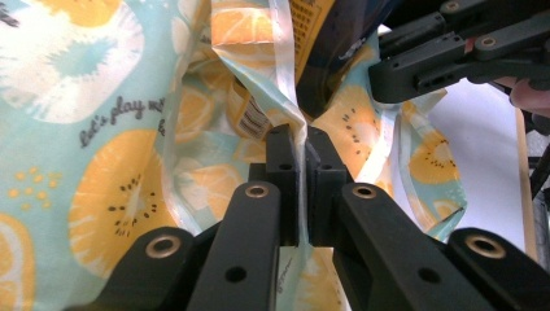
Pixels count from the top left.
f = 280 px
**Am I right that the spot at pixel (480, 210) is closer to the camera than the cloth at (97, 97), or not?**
No

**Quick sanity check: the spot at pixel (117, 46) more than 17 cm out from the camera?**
No

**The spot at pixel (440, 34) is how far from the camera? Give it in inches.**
6.0 in

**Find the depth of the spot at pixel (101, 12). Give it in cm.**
9.3 cm

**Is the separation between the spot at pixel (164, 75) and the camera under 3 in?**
No

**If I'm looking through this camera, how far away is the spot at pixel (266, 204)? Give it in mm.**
71 mm

